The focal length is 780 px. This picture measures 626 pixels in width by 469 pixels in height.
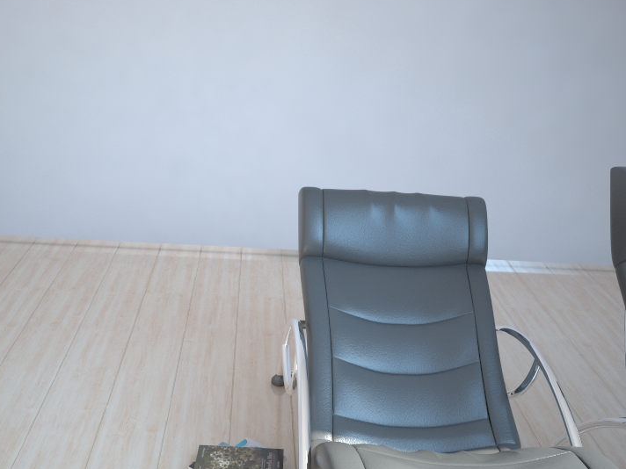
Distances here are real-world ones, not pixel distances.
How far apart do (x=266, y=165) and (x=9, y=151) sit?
1496 millimetres

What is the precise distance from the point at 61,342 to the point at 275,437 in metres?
1.21

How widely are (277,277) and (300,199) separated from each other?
162 centimetres

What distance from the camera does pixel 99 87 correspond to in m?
4.51

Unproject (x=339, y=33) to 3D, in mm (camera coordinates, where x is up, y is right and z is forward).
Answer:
(1168, 156, 4481)

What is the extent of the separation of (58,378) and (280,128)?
1985 mm

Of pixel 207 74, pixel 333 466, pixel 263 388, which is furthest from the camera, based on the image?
pixel 207 74

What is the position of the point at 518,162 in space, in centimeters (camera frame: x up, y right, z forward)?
(45, 129, 482)

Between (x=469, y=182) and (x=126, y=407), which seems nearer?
(x=126, y=407)

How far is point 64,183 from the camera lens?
4686mm

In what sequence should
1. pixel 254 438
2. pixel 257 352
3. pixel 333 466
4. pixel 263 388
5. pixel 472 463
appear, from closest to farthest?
pixel 333 466, pixel 472 463, pixel 254 438, pixel 263 388, pixel 257 352

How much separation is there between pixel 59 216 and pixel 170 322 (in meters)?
1.27

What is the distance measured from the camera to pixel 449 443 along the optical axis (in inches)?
99.5

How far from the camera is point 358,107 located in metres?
4.64

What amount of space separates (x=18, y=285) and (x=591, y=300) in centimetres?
326

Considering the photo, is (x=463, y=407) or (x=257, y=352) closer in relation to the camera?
(x=463, y=407)

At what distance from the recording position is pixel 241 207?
4.81 metres

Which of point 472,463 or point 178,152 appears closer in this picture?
point 472,463

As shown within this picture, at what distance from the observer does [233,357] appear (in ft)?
12.0

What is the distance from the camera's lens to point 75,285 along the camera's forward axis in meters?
4.27

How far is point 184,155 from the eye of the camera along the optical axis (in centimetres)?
467

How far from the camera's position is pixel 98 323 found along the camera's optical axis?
3885mm

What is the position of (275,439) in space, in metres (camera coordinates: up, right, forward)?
(-0.80, -0.14, 3.08)
